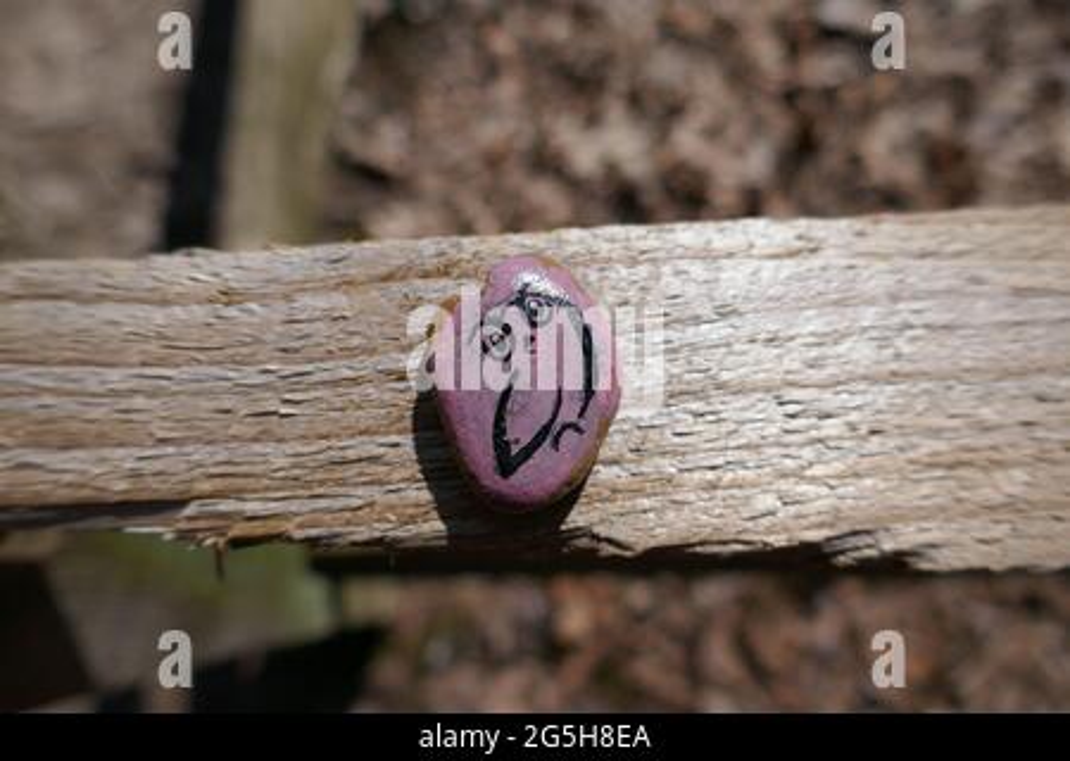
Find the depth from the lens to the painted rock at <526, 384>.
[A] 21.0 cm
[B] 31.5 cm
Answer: [B]
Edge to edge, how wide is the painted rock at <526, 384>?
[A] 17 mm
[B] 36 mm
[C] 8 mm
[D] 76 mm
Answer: [B]
